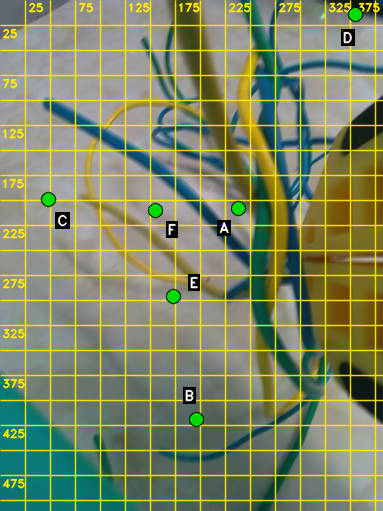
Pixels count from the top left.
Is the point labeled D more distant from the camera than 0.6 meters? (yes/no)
No
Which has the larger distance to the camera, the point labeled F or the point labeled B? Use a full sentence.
Between the point labeled F and the point labeled B, the more distant from the lens is the point labeled F.
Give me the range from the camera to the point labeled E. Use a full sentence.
The range from the camera to the point labeled E is 0.168 meters.
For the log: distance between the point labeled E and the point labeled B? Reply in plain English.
Straight-line distance, the point labeled E to the point labeled B: 0.060 meters.
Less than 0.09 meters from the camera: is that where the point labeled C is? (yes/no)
No
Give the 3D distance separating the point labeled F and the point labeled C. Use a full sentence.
The Euclidean distance from the point labeled F to the point labeled C measures 0.076 meters.
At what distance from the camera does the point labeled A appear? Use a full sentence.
The point labeled A sits 0.190 meters from the camera.
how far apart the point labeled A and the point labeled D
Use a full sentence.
The real-world distance between the point labeled A and the point labeled D is approximately 0.238 meters.
